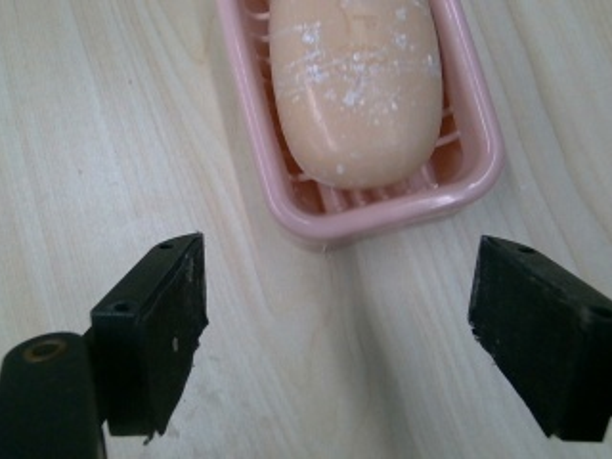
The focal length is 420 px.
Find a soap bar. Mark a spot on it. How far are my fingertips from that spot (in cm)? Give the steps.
Where the fingertips would meet: pixel (330, 253), depth ≈ 11.2 cm
Soap bar: pixel (356, 65), depth ≈ 13.4 cm
Forward = object depth − fingertip depth = 13.4 − 11.2 = 2.2 cm
Right of the fingertips ≈ 1.0 cm
Down from the fingertips ≈ -5.9 cm
Total distance = √(forward² + right² + down²) = √(2.2² + 1.0² + (-5.9)²) = 6.4 cm
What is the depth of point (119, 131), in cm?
18.3
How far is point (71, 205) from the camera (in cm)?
18.0
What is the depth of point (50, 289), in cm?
17.6
